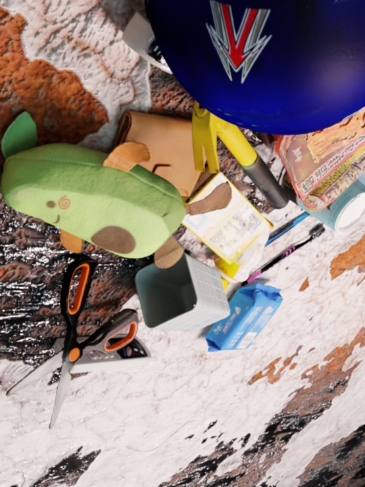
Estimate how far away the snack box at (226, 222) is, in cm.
87.3
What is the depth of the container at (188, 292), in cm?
90.1
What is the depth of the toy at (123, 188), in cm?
67.3
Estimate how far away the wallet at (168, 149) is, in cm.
75.2
